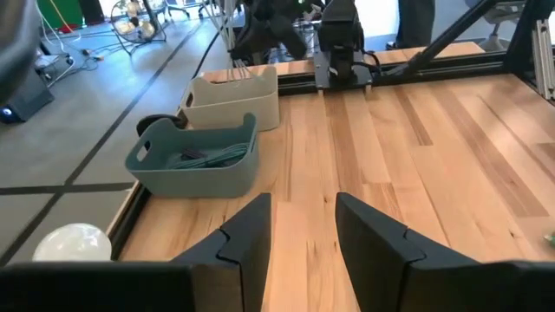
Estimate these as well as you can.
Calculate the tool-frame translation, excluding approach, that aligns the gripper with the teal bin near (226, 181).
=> 9.1 centimeters to the left, 12.3 centimeters down
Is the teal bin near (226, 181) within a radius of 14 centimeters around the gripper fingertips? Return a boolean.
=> False
